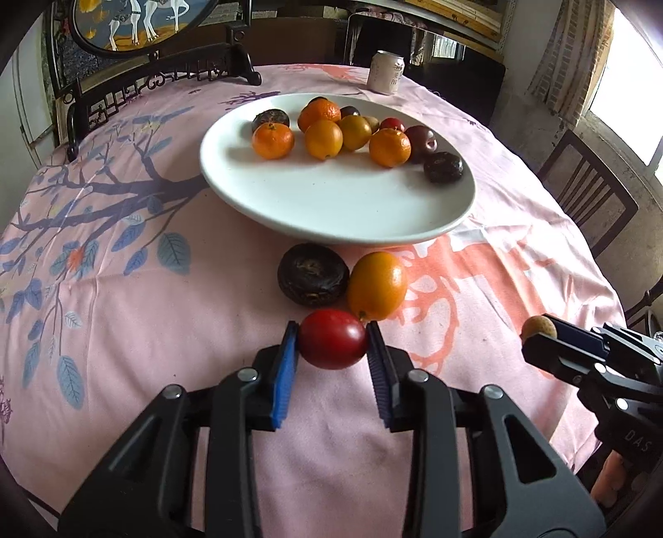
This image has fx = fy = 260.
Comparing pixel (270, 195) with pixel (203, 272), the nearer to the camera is pixel (203, 272).
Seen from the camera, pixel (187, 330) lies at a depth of 12.7 cm.
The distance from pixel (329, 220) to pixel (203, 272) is 9.5 cm.
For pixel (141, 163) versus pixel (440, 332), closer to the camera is pixel (440, 332).
